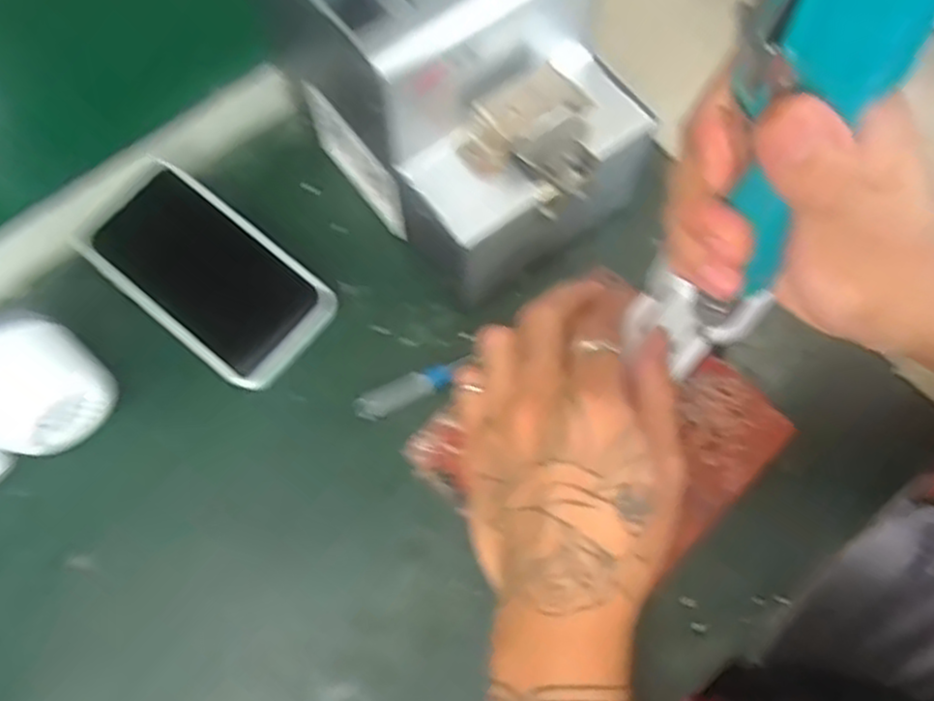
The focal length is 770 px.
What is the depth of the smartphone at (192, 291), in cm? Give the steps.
Edges: (121, 202), (300, 355)
True size across the line of sight ≈ 13.6 cm
Size in the image = √((300 − 121)² + (355 − 202)²) = 235 px
Depth = focal length × true size / size in the image = 770 × 13.6 / 235 = 44.6 cm
